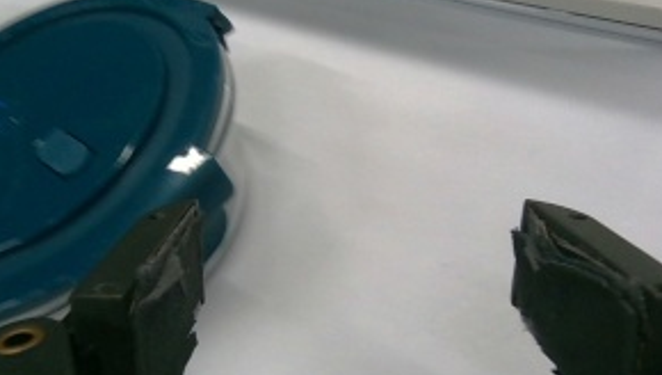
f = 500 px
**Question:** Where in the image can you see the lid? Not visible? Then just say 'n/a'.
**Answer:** x=28, y=161

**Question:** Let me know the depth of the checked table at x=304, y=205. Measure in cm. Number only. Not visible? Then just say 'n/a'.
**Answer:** n/a

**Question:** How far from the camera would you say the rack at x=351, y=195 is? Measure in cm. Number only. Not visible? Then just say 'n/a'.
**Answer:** n/a

